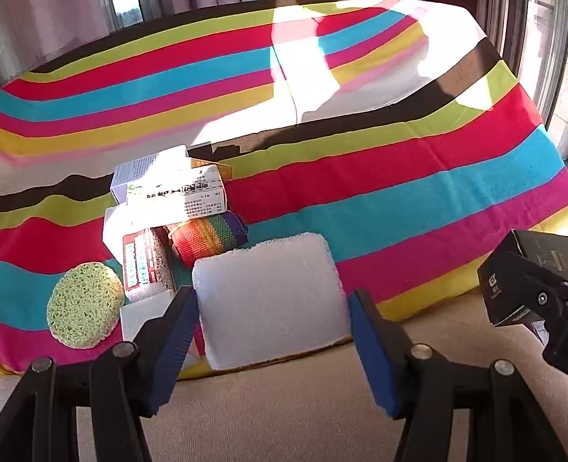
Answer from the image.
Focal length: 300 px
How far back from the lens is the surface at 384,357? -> 7.4 centimeters.
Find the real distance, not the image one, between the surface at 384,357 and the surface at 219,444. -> 12.5 centimeters.
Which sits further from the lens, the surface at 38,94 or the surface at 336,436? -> The surface at 38,94.
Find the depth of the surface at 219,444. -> 13.7 centimeters.
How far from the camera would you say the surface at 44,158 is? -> 33.4 centimeters.
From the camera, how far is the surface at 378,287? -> 20.4 centimeters.
